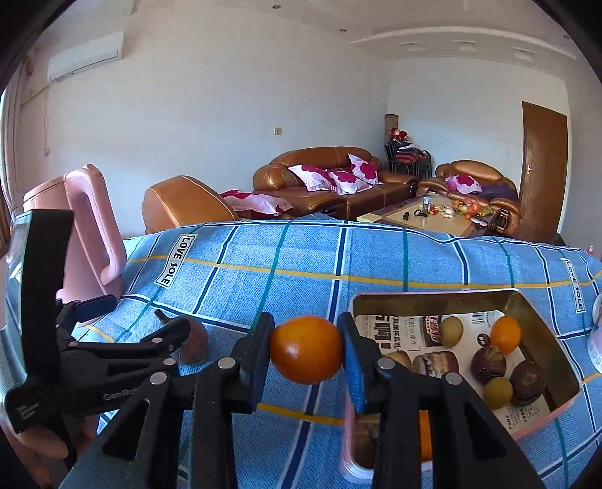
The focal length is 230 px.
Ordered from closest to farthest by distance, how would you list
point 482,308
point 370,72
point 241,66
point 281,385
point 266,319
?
1. point 266,319
2. point 281,385
3. point 482,308
4. point 241,66
5. point 370,72

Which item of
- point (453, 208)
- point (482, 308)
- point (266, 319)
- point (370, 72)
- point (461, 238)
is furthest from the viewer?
point (370, 72)

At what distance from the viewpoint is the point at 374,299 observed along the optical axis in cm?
19.8

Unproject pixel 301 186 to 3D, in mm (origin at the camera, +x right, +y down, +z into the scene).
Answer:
(-24, -700, 2172)

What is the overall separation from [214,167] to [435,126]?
3.545 meters

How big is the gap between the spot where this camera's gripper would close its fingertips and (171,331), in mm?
96

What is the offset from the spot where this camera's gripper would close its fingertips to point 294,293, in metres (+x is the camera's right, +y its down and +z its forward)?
(-0.011, 0.001, 0.124)

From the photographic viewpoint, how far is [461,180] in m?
2.482

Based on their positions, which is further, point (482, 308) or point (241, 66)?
point (241, 66)

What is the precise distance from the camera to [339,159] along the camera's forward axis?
2685mm

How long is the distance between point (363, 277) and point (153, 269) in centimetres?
30.2

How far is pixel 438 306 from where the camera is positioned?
193 millimetres

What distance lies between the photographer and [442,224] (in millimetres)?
1299

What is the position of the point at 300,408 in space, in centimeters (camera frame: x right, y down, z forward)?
(-0.2, 11.3, 14.8)

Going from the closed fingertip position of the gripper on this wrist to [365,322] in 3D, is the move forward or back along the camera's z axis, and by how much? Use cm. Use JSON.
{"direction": "forward", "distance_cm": 7.8}

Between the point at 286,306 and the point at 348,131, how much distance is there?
3.466 metres

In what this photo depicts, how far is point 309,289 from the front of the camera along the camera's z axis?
0.254 meters

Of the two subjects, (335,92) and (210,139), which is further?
(335,92)

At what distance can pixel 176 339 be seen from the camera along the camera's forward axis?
0.138 metres

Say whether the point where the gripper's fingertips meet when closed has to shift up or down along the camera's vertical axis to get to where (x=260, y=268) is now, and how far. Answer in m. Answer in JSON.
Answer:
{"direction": "up", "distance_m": 0.025}

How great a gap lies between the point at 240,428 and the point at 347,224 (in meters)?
0.258

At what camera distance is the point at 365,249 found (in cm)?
26.8

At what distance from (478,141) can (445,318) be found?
405.9cm

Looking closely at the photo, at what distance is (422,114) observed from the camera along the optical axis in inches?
120.50

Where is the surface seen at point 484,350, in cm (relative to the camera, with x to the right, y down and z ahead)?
(15.4, 7.8, 14.1)

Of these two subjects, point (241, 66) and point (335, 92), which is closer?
point (241, 66)

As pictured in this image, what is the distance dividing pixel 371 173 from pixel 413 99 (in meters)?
2.082
